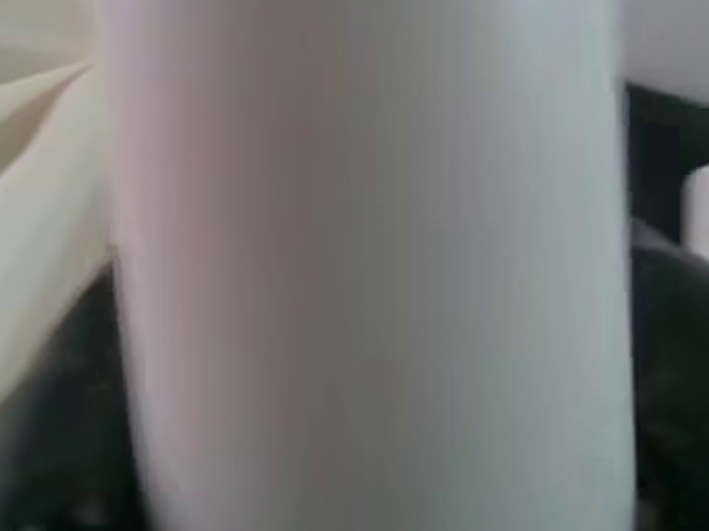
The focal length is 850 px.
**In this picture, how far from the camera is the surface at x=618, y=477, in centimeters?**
6.2

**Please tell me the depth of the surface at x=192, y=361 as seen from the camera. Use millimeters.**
58

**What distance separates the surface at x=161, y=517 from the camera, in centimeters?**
6.1

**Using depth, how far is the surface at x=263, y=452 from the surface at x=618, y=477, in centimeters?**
2.5

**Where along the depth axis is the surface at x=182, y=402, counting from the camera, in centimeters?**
5.9

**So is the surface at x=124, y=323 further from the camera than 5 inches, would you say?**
No

